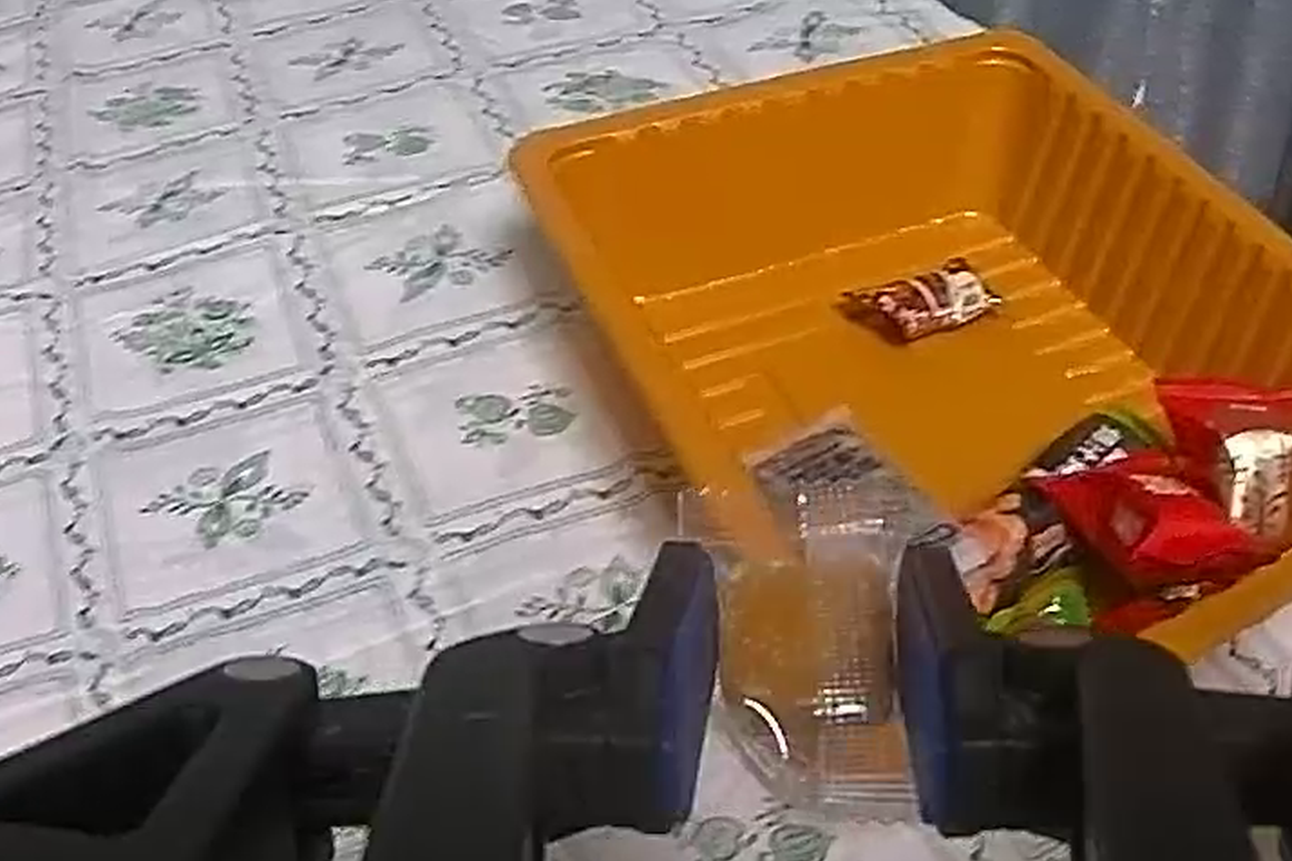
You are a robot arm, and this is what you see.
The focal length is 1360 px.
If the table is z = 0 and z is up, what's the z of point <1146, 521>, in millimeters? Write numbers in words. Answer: forty-four millimetres
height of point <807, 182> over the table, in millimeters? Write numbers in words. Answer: twenty-seven millimetres
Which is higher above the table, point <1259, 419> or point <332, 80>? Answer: point <1259, 419>
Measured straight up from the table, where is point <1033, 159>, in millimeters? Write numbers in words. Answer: thirty-one millimetres
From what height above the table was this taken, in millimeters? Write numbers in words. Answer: three hundred seventeen millimetres
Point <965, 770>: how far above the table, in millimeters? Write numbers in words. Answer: two hundred twenty-eight millimetres
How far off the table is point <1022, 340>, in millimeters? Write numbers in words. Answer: zero millimetres
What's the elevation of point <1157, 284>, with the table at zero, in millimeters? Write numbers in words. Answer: twenty-seven millimetres
